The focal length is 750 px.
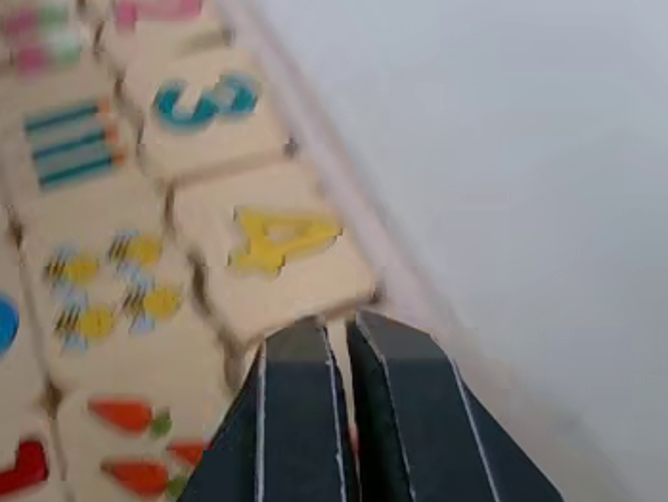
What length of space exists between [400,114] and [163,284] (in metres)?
0.06

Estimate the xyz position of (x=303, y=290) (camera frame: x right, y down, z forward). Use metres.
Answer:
(-0.005, 0.007, 0.126)

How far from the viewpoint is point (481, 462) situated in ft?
0.23

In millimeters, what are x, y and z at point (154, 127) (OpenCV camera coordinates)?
(-36, -25, 148)

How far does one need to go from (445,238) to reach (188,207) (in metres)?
0.05

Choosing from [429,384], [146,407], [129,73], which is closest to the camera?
[429,384]

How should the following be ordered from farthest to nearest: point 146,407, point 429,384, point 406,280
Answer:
point 406,280 > point 146,407 > point 429,384

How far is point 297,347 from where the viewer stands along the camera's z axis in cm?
8.9

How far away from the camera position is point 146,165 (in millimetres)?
142

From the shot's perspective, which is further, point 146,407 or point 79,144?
point 79,144

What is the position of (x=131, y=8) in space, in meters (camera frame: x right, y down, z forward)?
(-0.047, -0.056, 0.173)

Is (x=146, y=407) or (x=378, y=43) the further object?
(x=378, y=43)

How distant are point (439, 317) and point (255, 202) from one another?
3.9 cm

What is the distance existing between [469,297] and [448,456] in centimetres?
6.4

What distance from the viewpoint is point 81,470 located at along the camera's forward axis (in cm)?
10.4

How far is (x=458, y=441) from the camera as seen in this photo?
2.77 inches

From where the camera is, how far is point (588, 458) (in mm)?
113

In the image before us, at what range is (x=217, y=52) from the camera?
164mm

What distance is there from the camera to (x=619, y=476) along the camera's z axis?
0.367 feet

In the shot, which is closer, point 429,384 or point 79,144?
point 429,384

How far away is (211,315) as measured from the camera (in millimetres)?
122

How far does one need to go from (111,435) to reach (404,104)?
0.300 feet
